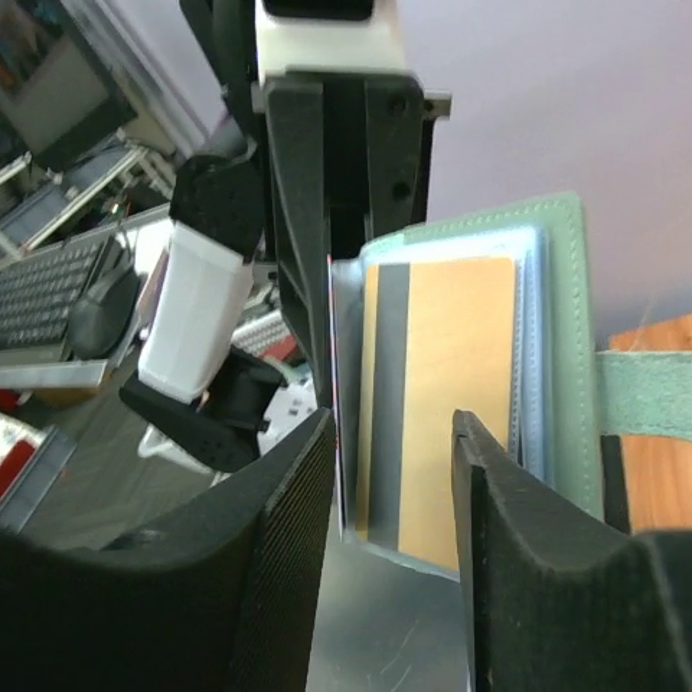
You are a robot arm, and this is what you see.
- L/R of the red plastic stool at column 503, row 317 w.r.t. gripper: Not visible
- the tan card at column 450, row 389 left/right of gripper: Right
